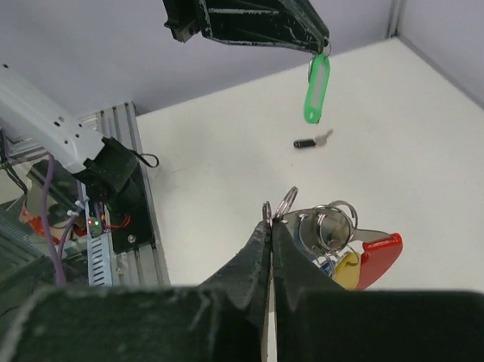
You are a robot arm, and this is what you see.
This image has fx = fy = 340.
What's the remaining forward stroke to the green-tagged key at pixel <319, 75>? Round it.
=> 13 cm
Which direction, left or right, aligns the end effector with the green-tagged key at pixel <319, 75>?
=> Right
